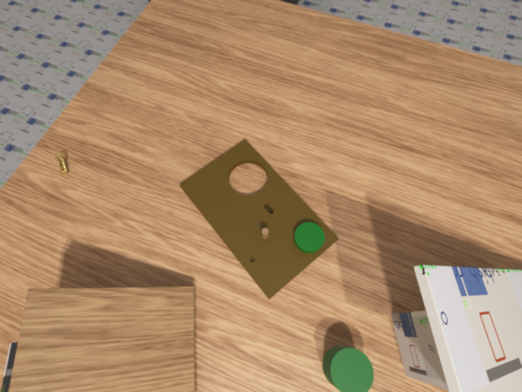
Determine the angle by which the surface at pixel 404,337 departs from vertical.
About 0°.
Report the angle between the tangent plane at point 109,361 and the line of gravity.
About 58°.
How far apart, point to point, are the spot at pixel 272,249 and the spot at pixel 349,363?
About 0.134 metres.
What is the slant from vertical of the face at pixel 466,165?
About 90°.
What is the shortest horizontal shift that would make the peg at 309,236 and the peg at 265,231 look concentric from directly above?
About 0.050 metres.
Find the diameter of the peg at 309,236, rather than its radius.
About 0.034 metres.
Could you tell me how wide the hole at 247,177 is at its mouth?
About 0.050 metres.
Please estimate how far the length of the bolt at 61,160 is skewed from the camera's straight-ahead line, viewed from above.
About 23°.
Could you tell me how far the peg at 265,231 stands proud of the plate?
About 0.018 metres.
